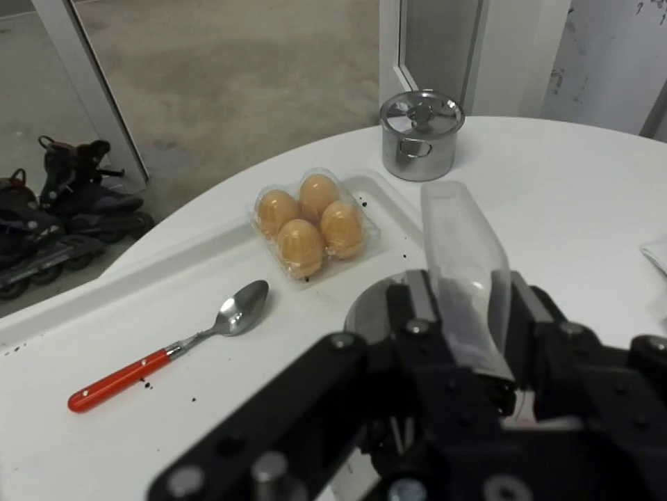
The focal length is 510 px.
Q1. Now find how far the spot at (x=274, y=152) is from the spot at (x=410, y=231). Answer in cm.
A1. 147.5 centimetres

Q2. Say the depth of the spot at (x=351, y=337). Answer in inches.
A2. 4.8 inches

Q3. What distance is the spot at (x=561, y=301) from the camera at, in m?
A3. 0.475 metres

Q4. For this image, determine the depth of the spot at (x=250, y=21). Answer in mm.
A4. 2708 millimetres

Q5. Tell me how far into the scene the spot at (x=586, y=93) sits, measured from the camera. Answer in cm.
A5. 112.0 centimetres

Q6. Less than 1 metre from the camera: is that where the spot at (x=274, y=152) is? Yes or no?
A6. no

